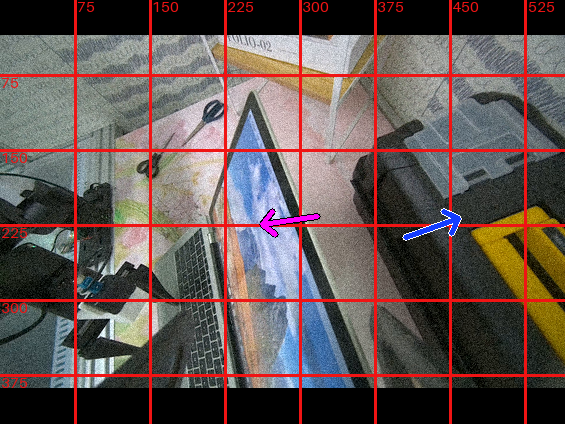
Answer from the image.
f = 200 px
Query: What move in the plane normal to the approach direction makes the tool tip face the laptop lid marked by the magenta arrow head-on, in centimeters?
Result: left by 1.6, up by 0.3
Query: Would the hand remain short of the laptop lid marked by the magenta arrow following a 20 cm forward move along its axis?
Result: nope
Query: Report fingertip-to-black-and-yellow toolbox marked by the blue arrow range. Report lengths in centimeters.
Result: 21.2
